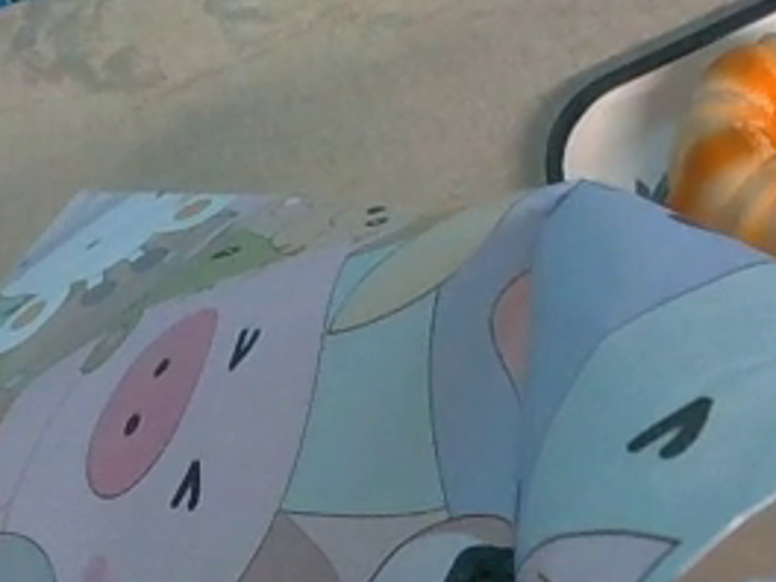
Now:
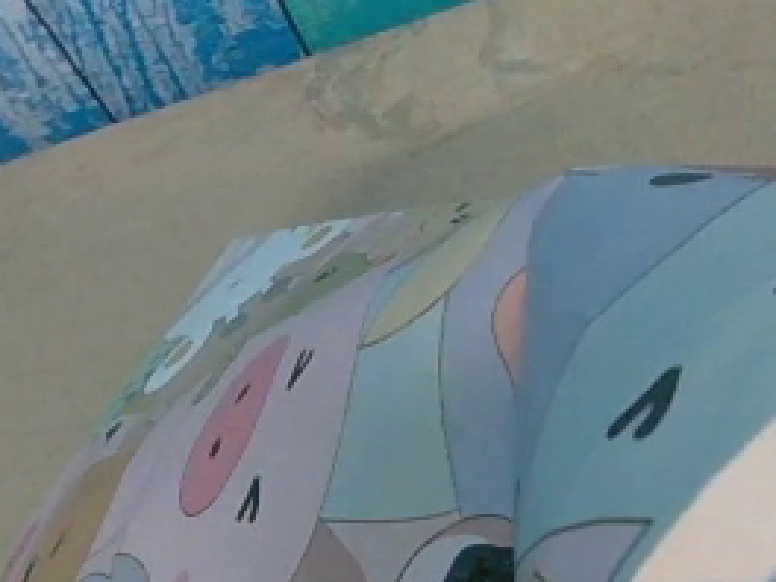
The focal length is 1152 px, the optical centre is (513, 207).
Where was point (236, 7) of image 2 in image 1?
out of view
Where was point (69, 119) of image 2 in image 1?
out of view
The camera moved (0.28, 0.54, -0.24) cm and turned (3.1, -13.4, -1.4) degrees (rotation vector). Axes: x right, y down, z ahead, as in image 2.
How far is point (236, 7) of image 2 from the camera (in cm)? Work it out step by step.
Same point in image 1: out of view, so can't triangulate
Depth by eye ≈ 50.0 cm
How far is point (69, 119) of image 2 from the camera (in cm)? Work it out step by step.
Same point in image 1: out of view, so can't triangulate
Depth by eye ≈ 52.4 cm
